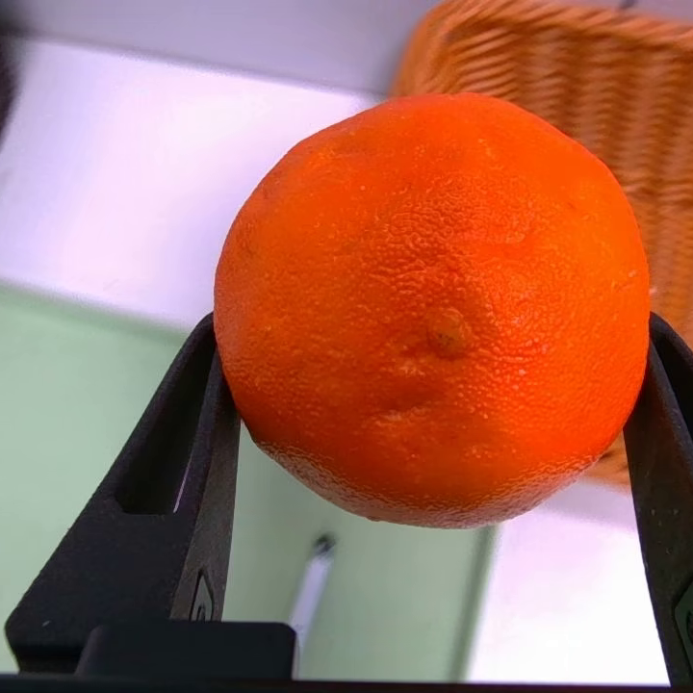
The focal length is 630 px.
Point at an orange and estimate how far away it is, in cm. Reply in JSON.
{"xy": [435, 301], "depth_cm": 7.8}
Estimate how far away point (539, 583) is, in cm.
28.7
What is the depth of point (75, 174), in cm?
36.6
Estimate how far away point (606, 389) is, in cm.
8.7
